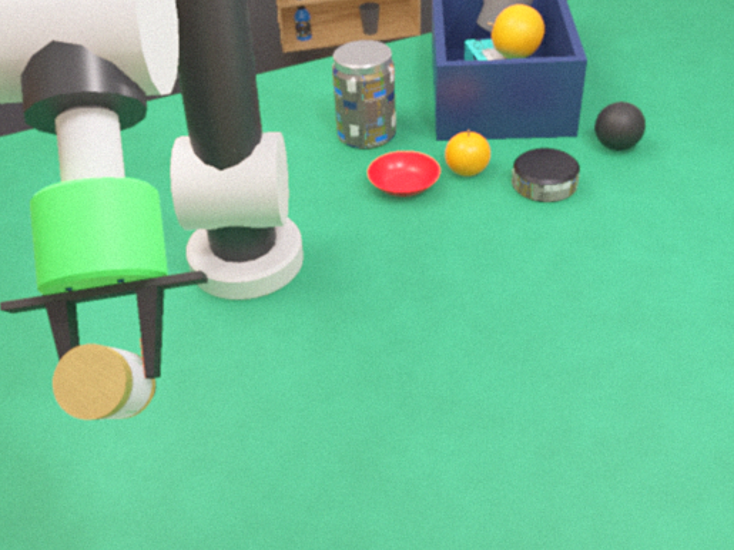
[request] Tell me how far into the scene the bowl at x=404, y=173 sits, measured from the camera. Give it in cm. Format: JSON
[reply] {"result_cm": 118.3}
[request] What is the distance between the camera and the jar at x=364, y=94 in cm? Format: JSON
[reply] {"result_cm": 117.6}
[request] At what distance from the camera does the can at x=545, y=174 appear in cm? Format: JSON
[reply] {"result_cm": 111.0}
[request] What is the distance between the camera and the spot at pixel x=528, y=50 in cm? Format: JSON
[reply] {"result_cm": 122.9}
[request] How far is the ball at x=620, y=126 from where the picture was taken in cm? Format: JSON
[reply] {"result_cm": 115.9}
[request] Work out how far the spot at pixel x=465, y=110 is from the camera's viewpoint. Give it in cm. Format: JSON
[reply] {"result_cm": 121.4}
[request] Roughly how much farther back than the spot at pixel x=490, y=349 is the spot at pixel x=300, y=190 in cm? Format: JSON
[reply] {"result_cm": 24.3}
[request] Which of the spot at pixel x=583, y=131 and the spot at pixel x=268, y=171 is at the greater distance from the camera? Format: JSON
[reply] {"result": "spot at pixel x=583, y=131"}
